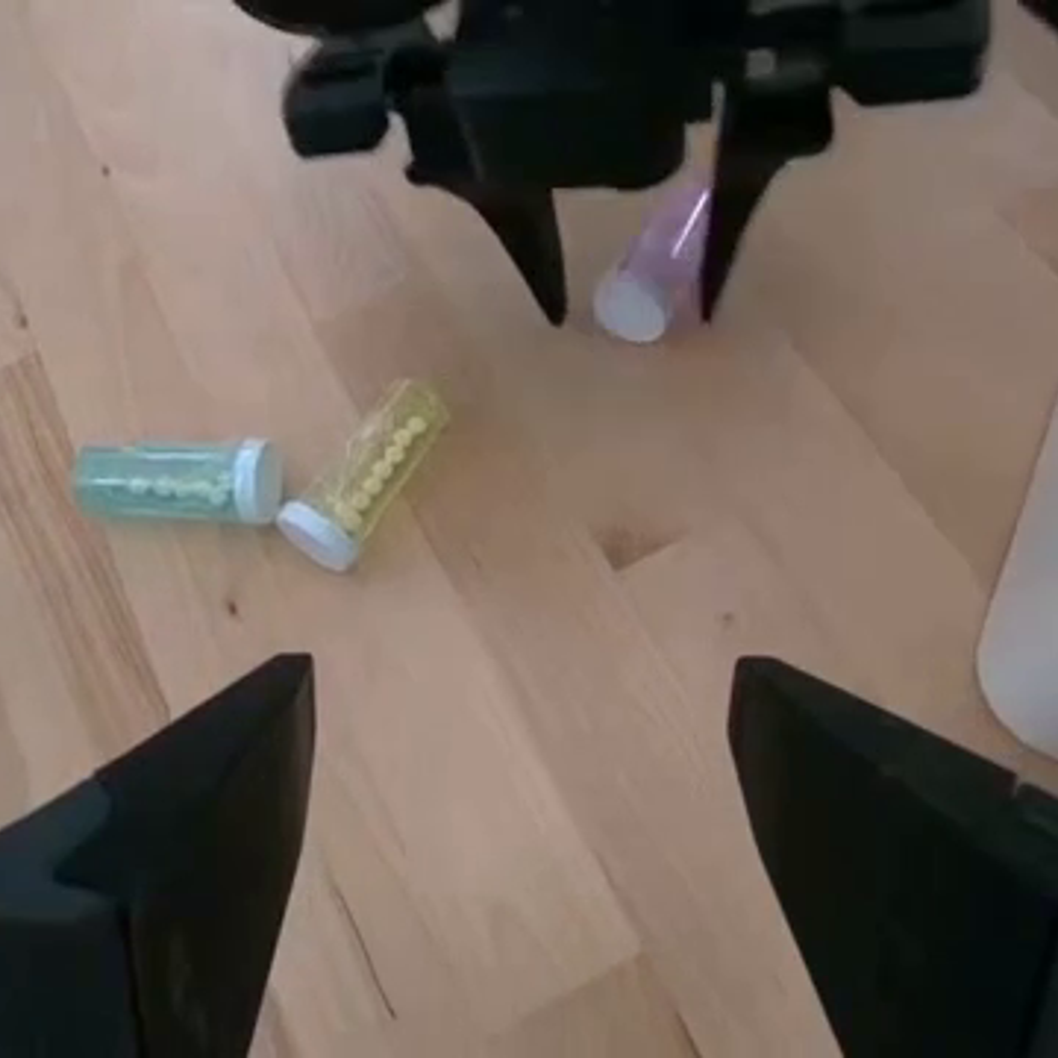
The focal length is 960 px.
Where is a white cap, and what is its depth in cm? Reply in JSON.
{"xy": [318, 539], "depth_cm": 28.5}
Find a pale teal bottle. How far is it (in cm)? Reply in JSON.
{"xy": [189, 483], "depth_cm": 29.8}
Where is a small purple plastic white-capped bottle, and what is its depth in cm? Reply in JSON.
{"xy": [645, 289], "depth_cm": 33.4}
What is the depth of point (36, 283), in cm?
36.1
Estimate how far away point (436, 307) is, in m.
0.342
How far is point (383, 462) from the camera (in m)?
0.304
